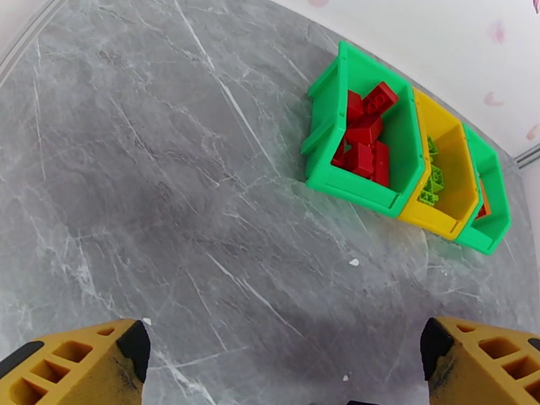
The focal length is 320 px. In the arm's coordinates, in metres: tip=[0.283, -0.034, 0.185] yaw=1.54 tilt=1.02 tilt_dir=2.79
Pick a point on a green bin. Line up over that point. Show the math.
Green bin: at (356, 71)
Going straight down, the gripper lands at: (187, 329)
Gap right in the image ≈ 0.160 m
Gap up in the image ≈ 0.302 m
Image right, in the arm's axes = (cos(yaw), sin(yaw)) = (cos(1.54), sin(1.54)) = (0.031, 1.000)
Image up, in the arm's axes = (-sin(yaw), cos(yaw)) = (-1.000, 0.031)
Move = gap right · image right + gap up · image up = 0.160 · (0.031, 1.000) + 0.302 · (-1.000, 0.031) = (-0.297, 0.169) m
Goal = tip + move = (0.283, -0.034) + (-0.297, 0.169) = (-0.014, 0.135) m
Distance to move = √((-0.297)² + 0.169²) = 0.342 m
Lined up already (within 0.02 m)? 0.342 ≥ 0.02, so no
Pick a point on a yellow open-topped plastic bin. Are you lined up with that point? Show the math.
Yellow open-topped plastic bin: at (446, 218)
Going straight down, the gripper lands at: (187, 329)
Gap right in the image ≈ 0.302 m
Gap up in the image ≈ 0.129 m
Image right, in the arm's axes = (cos(yaw), sin(yaw)) = (cos(1.54), sin(1.54)) = (0.031, 1.000)
Image up, in the arm's axes = (-sin(yaw), cos(yaw)) = (-1.000, 0.031)
Move = gap right · image right + gap up · image up = 0.302 · (0.031, 1.000) + 0.129 · (-1.000, 0.031) = (-0.120, 0.306) m
Goal = tip + move = (0.283, -0.034) + (-0.120, 0.306) = (0.163, 0.272) m
Distance to move = √((-0.120)² + 0.306²) = 0.329 m
Lined up (within 0.02 m)? 0.329 ≥ 0.02, so no
